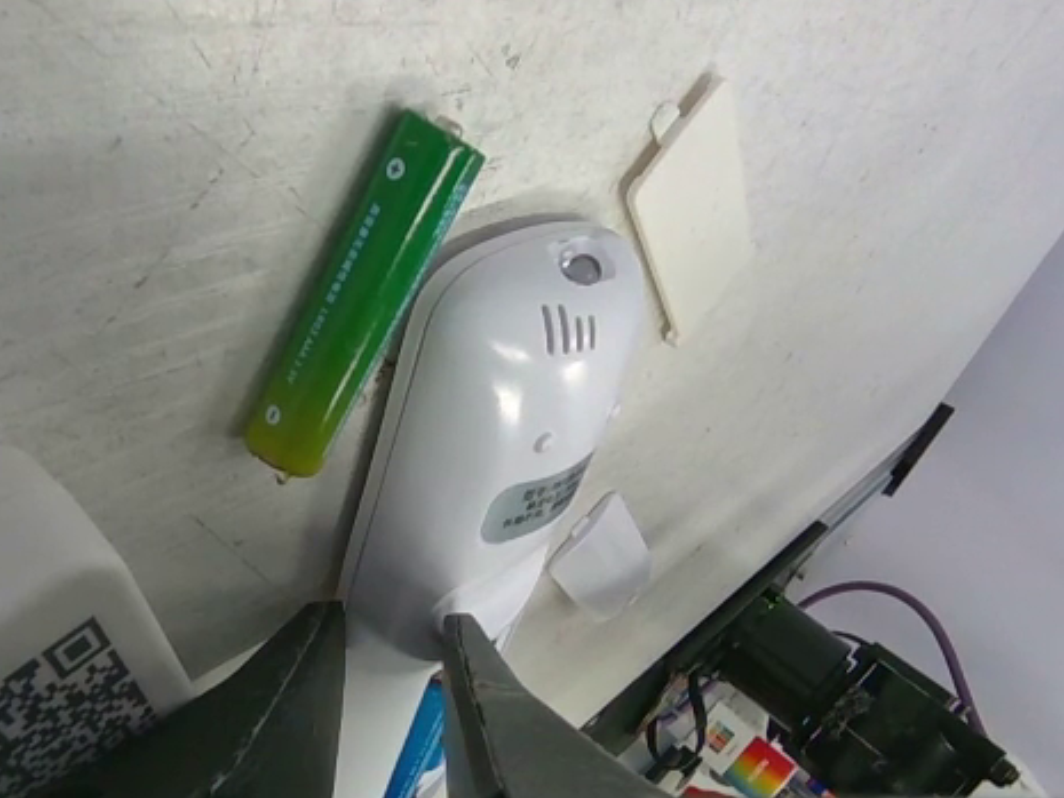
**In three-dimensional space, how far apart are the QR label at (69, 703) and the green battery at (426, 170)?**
6.5 cm.

